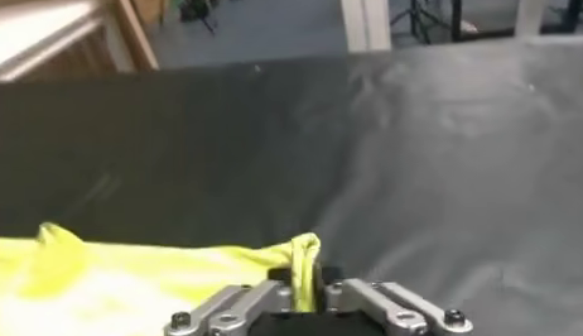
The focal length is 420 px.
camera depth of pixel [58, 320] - 26 centimetres
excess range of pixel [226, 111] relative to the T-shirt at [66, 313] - 23 centimetres
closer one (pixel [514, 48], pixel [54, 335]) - pixel [54, 335]
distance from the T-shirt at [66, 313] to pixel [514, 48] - 50 centimetres
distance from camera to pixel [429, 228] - 29 centimetres
